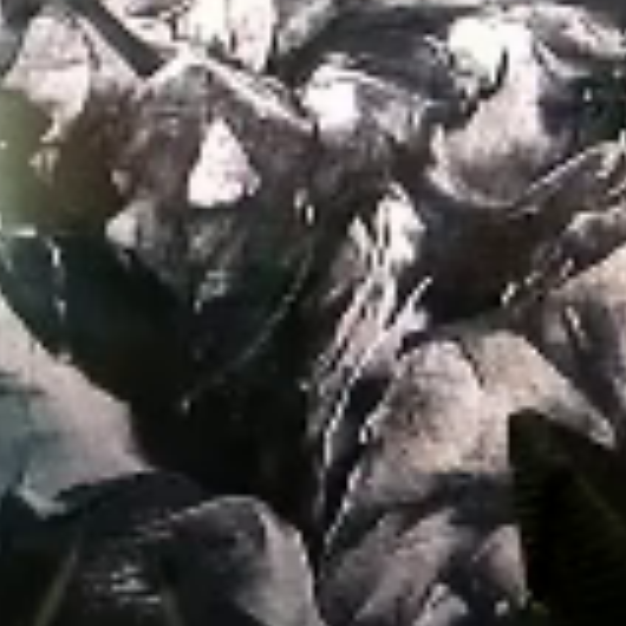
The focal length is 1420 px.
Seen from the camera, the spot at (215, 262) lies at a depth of 33.1 cm.
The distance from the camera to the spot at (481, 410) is 34.8 cm.
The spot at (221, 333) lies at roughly 33.5 cm from the camera.
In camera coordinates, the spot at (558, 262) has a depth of 34.1 cm.
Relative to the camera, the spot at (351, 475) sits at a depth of 34.8 cm.
